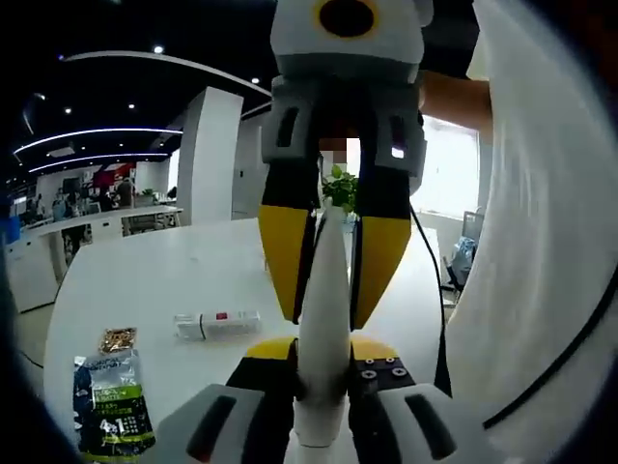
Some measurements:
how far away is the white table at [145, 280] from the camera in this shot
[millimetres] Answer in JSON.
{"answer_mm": 331}

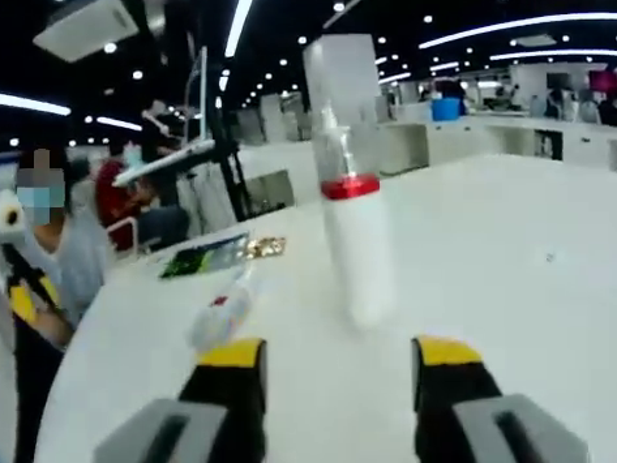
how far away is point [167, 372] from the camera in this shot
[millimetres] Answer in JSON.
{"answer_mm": 213}

